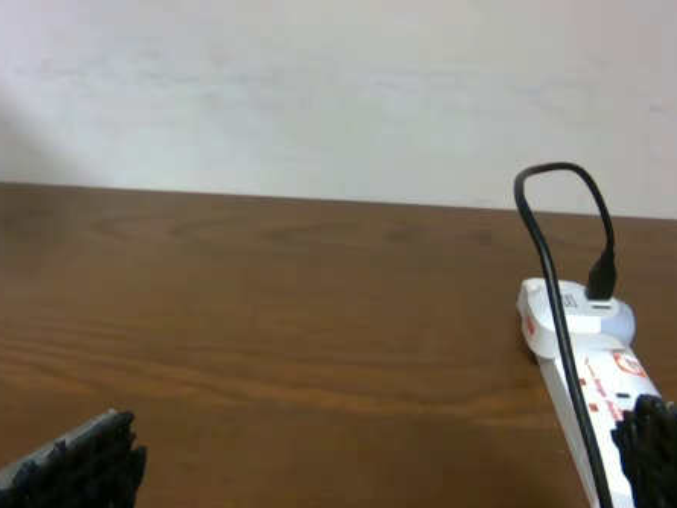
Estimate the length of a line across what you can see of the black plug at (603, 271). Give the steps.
Physical size ≈ 3.4 cm
Endpoints: (596, 300), (609, 251)
Size in the image = sqrt((609 - 596)^2 + (300 - 251)^2) = 51 px
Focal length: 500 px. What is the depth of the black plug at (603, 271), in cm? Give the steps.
Depth = focal length * physical size / size in the image = 500 * 3.4 / 51 = 33.3 cm
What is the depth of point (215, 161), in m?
0.606
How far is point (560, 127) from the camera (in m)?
0.556
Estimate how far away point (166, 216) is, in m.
0.562
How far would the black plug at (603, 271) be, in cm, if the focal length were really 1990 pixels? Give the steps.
Depth = focal length * physical size / size in the image = 1990 * 3.4 / 51 = 132.7 cm
